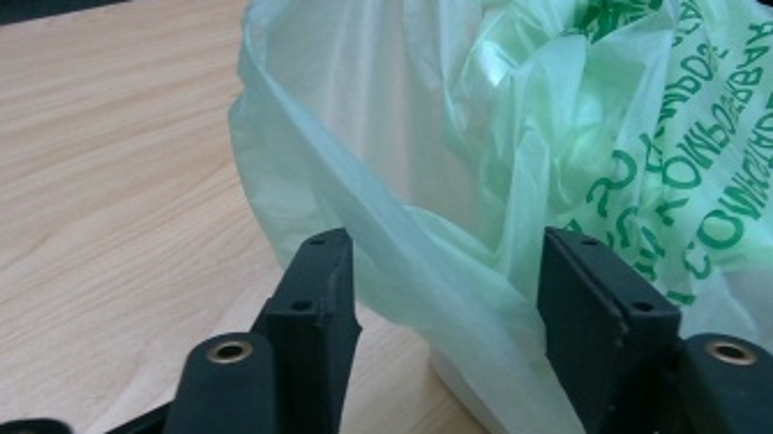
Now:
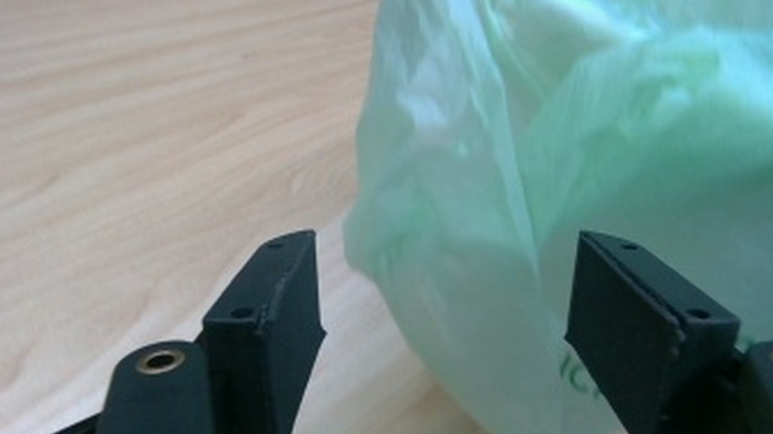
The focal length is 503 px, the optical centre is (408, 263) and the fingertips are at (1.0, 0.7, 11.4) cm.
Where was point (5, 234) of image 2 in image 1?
out of view
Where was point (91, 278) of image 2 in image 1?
[83, 341]
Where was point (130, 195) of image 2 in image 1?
[122, 250]
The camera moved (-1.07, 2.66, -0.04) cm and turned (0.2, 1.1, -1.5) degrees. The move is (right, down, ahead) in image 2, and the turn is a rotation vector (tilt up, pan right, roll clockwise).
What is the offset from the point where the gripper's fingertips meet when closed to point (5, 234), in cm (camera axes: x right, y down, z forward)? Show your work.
Same point in image 1: out of view, so can't triangulate
Estimated depth ~ 23.7 cm
Right of the camera ~ -19.2 cm
Down from the camera ~ -1.4 cm
From the fingertips = (right, down, depth) - fingertips = (-19.2, -1.4, 23.7) - (1.0, 0.7, 11.4) = (-20.2, -2.1, 12.3) cm
Would closing now pinch that exact spot? no
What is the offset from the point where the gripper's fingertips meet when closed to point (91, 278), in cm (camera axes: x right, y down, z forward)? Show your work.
Same point in image 1: (83, 341)
Lens distortion: small
Without the rotation = (83, 341) rotated by (-0.2, -1.1, 1.5) degrees = (67, 335)
Parallax in y = 335 - 278 = 57 px
Pixels from centre = 335 - 263 = 72 px
Depth = (focal length * move down - pixels from centre * move ahead) / parallax = (503 * 2.66 - 72 * (-0.04)) / 57 = (1337.98 - (-2.88)) / 57 = 1340.86 / 57 = 23.5 cm
Right of the camera ~ -15.0 cm
Down from the camera ~ 0.7 cm
From the fingertips = (right, down, depth) - fingertips = (-15.0, 0.7, 23.5) - (1.0, 0.7, 11.4) = (-16.0, 0.0, 12.1) cm
Would closing now pinch that exact spot? no
